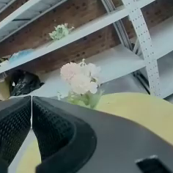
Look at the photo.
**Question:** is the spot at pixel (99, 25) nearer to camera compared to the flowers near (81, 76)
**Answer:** No.

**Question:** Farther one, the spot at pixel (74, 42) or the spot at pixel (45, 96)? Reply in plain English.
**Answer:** Seen from the camera, of the spot at pixel (74, 42) and the spot at pixel (45, 96) the further one is the spot at pixel (74, 42).

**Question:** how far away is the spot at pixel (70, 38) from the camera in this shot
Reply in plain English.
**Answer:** Measured from the camera, the spot at pixel (70, 38) is 0.811 m away.

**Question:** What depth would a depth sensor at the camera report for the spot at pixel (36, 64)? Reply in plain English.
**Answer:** From the viewpoint of this photo, the spot at pixel (36, 64) is 1.603 m away.

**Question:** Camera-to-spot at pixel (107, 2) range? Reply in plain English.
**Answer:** From where the picture was taken, the spot at pixel (107, 2) is about 1.142 m away.

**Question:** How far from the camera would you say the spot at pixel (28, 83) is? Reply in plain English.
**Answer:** As far as I can tell, the spot at pixel (28, 83) is 1.142 m from the camera.

